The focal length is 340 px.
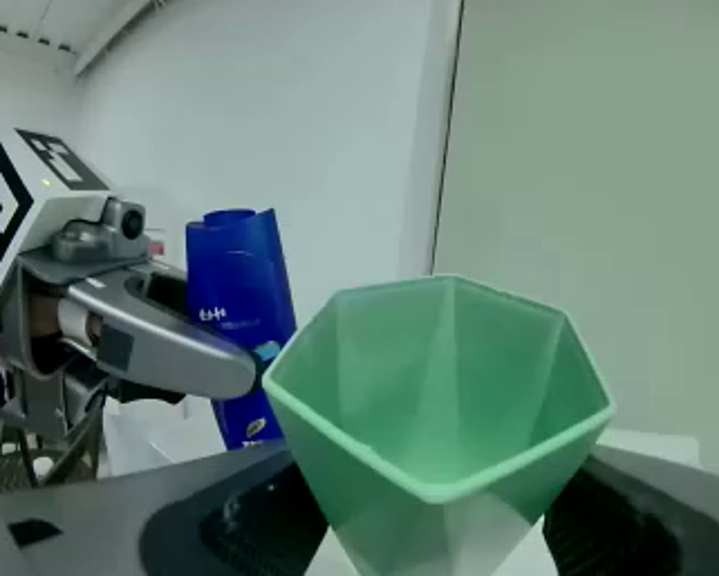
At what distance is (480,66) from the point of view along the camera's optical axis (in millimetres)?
832

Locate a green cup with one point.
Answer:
(435, 393)

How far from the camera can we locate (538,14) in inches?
28.22

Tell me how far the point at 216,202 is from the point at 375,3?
0.900 meters

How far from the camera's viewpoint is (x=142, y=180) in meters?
1.727

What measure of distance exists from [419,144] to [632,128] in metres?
0.560

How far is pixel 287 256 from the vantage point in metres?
1.060

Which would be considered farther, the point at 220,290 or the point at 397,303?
the point at 220,290

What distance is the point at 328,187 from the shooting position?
3.138 ft

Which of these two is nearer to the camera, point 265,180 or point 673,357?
point 673,357

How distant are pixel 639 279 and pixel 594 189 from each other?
25.3cm

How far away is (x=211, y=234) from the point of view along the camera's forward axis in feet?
0.554

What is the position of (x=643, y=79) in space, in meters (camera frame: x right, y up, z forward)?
(0.706, 0.544, 0.579)

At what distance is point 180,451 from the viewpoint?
584 mm

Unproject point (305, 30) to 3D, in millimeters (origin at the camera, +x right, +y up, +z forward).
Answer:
(-225, 886, 1017)

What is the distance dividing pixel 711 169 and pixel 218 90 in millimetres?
1743

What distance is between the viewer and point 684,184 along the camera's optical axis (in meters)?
0.554

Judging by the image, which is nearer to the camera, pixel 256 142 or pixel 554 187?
pixel 554 187
